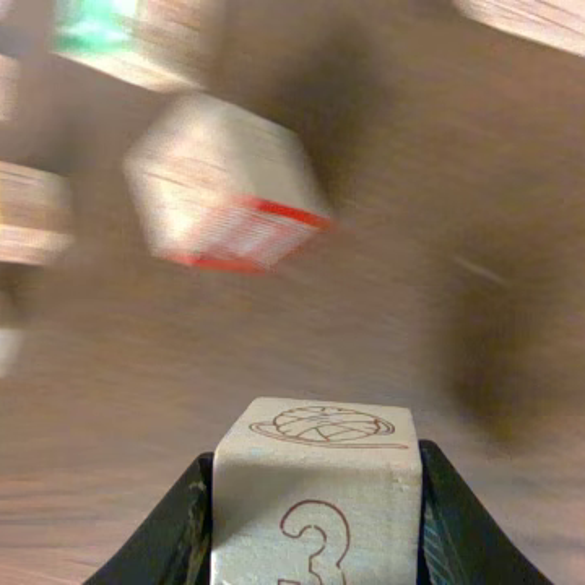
[request] The block near 316,460 - up or down from the gripper axis in the wrist image?
[reply] up
[request] Find the distance between the block near 316,460 and the camera. I need it in m. No need to be exact.
[reply] 0.08
